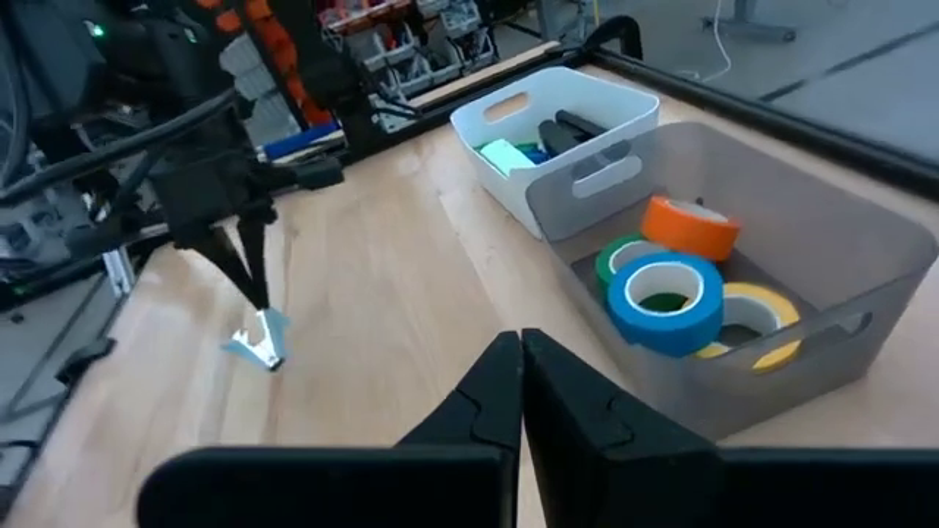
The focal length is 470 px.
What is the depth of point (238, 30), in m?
2.502
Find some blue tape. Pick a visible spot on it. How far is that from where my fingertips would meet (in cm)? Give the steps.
Where the fingertips would meet: pixel (515, 345), depth ≈ 10.9 cm
Blue tape: pixel (672, 332), depth ≈ 25.0 cm
Ahead = object depth − fingertip depth = 25.0 − 10.9 = 14.1 cm
Right of the fingertips ≈ 9.7 cm
Down from the fingertips ≈ 1.7 cm
Distance = √(ahead² + right² + down²) = √(14.1² + 9.7² + 1.7²) = 17.2 cm
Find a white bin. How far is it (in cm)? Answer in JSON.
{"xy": [559, 88], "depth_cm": 52.9}
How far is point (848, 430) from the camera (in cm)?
23.0
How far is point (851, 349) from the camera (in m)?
0.220
